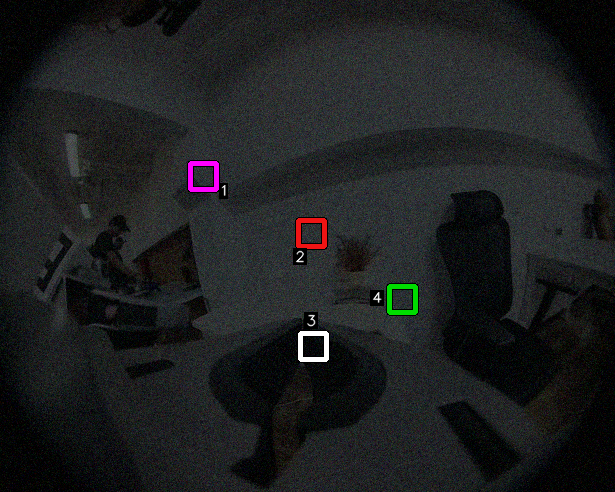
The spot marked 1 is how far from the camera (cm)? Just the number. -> 81.1
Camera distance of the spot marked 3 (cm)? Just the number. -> 9.4
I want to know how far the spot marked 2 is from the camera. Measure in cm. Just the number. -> 83.5
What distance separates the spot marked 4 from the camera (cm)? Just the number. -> 69.8
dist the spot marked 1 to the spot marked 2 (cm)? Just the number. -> 83.7
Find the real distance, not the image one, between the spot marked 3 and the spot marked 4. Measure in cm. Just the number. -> 83.0
